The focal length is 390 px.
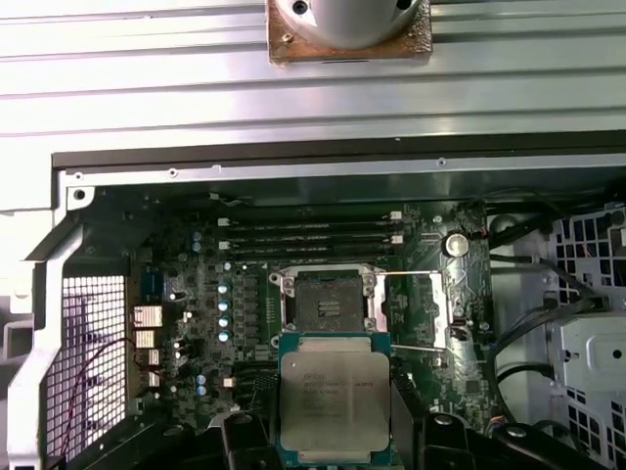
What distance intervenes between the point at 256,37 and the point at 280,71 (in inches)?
1.68

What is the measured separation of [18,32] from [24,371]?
1.170ft

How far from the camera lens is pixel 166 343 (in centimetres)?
33.7

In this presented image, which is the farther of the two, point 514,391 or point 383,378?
point 514,391

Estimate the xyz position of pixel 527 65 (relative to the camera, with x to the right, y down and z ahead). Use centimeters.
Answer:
(21.0, -16.8, 37.1)

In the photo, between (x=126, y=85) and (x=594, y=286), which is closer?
(x=594, y=286)

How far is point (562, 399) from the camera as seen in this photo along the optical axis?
13.38 inches

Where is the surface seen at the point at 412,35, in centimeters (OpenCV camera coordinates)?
(9.6, -19.2, 36.4)

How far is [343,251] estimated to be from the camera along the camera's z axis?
0.342 m

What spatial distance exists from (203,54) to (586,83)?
37.0 cm

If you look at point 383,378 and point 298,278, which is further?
point 298,278

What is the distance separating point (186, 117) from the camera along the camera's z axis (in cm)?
37.5

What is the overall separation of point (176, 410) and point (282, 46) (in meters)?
0.346

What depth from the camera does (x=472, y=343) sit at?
336 mm

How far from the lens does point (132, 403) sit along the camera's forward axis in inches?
12.18

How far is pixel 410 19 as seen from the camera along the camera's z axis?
0.360m

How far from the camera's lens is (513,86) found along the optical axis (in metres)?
0.370

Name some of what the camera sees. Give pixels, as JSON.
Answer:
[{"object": "cpu cover", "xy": [430, 308]}]
